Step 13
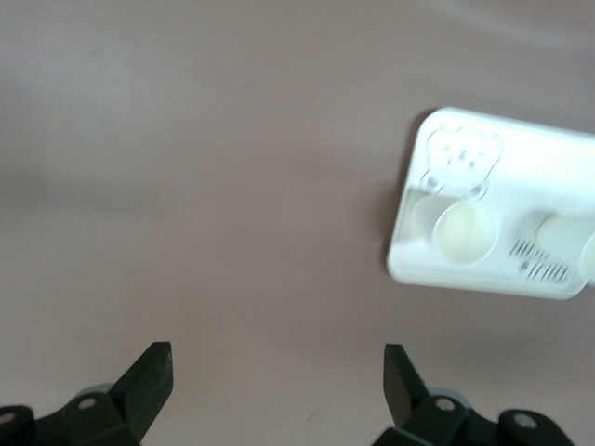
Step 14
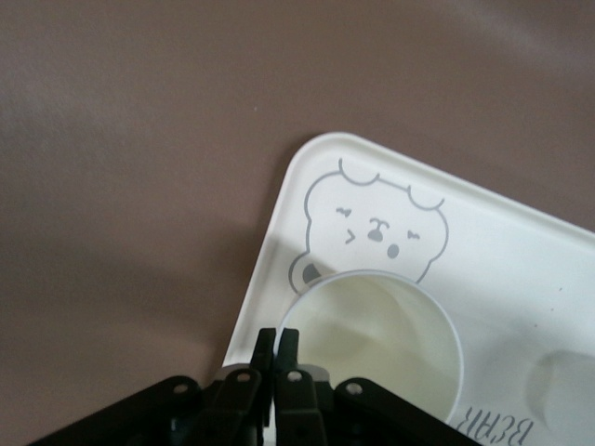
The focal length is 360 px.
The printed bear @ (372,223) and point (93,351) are 18 cm apart.
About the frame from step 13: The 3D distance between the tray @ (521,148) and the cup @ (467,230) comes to 15 cm.
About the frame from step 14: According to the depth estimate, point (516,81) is 25 cm from the camera.
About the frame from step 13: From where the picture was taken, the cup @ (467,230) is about 41 cm away.
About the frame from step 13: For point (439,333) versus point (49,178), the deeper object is point (439,333).
